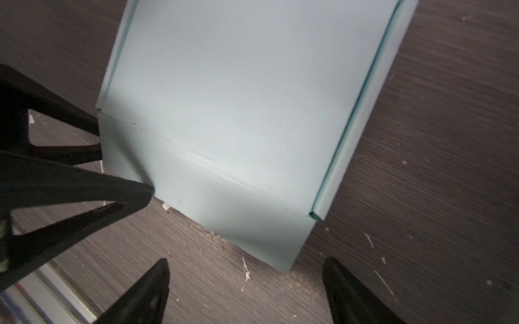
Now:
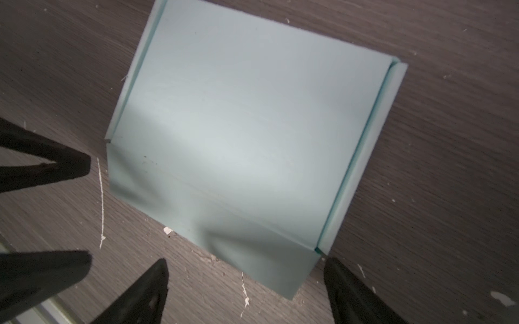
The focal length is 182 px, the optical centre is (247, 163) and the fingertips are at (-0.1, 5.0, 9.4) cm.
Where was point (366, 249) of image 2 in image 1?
[373, 216]
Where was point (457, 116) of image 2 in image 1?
[479, 62]
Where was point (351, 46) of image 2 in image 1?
out of view
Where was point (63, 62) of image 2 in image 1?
[61, 45]
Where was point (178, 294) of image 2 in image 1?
[178, 270]
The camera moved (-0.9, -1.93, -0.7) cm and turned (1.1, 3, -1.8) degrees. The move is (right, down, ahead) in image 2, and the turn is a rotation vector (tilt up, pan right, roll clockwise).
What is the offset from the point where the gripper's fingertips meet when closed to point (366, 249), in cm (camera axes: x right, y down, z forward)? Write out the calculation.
Match in image 1: (373, 216)
Lens distortion: small, but non-square pixels can throw off triangulation
Estimated depth ~ 12.6 cm
Right of the camera ~ 8.3 cm
Down from the camera ~ 5.6 cm
From the fingertips = (right, down, depth) - fingertips = (8.3, 5.6, 12.6) - (-0.1, 5.0, 9.4) = (8.4, 0.6, 3.2) cm
Between the fingers? no
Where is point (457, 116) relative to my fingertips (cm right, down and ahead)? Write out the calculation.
Match in image 1: (479, 62)
Lens distortion: small, but non-square pixels can throw off triangulation
Estimated depth ~ 12.0 cm
Right of the camera ~ 13.9 cm
Down from the camera ~ -2.9 cm
From the fingertips = (right, down, depth) - fingertips = (13.9, -2.9, 12.0) - (-0.1, 5.0, 9.4) = (14.0, -7.9, 2.6) cm
Between the fingers? no
